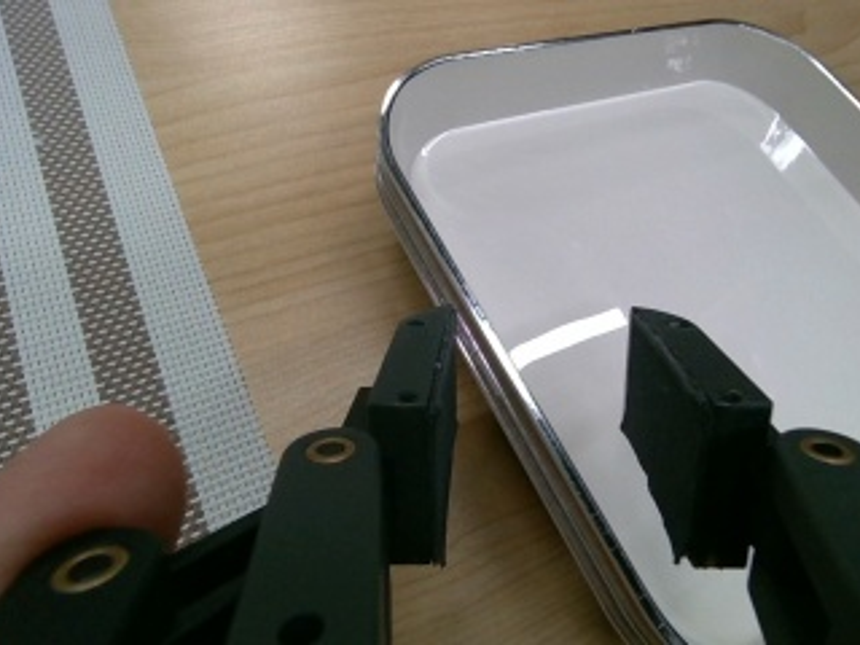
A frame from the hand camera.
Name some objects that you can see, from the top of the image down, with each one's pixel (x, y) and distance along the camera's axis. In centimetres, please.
1. black plastic part: [412, 401], 8.6 cm
2. black plastic part: [697, 425], 8.7 cm
3. black plastic part: [318, 568], 6.0 cm

